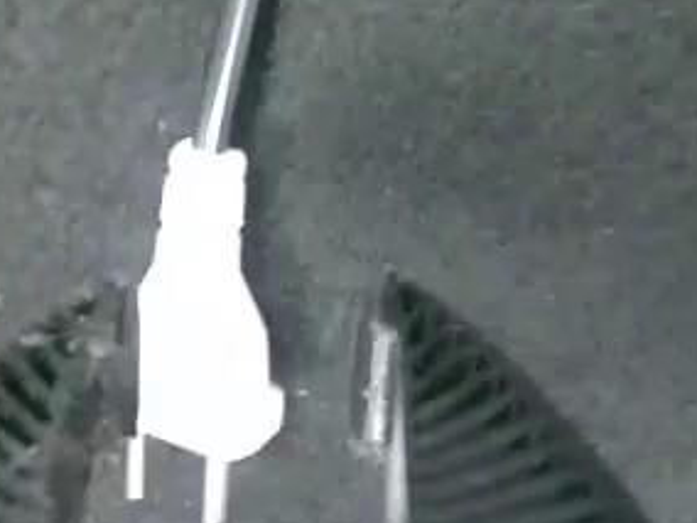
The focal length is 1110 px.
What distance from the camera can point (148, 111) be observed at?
140 mm

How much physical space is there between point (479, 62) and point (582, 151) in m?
0.018

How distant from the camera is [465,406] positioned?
108mm

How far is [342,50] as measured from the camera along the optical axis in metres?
0.138

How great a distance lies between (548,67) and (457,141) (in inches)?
0.57

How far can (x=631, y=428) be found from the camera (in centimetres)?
16.7

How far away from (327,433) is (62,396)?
65 mm

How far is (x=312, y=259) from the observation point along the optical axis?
0.152 metres

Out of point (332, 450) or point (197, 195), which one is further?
point (332, 450)

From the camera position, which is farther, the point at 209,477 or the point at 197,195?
the point at 209,477

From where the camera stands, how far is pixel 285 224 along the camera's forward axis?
0.488 ft

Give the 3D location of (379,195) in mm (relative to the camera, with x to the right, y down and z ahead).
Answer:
(4, -9, 148)

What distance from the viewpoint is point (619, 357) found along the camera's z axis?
0.528ft

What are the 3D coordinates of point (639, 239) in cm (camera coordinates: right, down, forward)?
(3.8, -0.3, 15.2)

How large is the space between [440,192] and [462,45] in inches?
0.79

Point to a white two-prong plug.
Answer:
(200, 352)

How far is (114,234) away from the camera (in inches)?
5.83
